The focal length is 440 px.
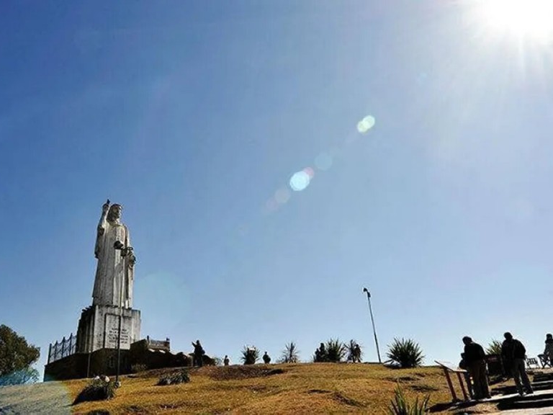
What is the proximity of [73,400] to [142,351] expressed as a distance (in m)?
14.5

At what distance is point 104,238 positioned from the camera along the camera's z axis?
37.6 metres

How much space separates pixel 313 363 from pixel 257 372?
13.8ft

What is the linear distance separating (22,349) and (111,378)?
1440 inches

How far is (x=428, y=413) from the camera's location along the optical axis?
10.1 m

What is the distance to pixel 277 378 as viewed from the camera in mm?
19121

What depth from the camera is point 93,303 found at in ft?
114

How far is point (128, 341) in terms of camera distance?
108ft

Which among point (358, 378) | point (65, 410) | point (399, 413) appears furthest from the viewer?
point (358, 378)

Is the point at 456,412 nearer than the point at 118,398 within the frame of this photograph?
Yes

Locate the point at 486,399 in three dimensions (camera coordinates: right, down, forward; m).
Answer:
(5.02, 4.60, 10.60)

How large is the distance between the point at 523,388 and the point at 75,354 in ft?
95.9

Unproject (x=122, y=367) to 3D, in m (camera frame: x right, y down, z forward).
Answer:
(-10.70, 11.12, 30.95)

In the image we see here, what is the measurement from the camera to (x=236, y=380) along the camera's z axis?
20020 millimetres

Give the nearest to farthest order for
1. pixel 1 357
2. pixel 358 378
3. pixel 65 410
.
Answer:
pixel 65 410 < pixel 358 378 < pixel 1 357

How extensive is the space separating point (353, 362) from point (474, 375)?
691 inches

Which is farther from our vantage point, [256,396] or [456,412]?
[256,396]

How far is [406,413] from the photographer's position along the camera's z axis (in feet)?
26.5

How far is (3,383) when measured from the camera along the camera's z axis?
4939 cm

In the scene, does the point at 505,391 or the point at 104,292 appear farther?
the point at 104,292

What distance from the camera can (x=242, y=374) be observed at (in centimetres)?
2308

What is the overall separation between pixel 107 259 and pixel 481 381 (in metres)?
32.2

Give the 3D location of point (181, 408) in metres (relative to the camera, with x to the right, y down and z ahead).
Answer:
(-2.87, 6.07, 13.38)
